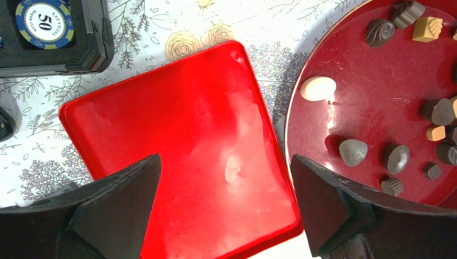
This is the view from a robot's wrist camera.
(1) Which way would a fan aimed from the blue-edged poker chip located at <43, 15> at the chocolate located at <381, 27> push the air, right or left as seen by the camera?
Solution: Right
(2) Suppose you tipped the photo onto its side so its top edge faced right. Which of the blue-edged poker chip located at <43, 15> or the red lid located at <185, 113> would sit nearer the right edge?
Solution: The blue-edged poker chip
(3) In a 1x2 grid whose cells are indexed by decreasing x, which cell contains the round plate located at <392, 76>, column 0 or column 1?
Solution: Column 0
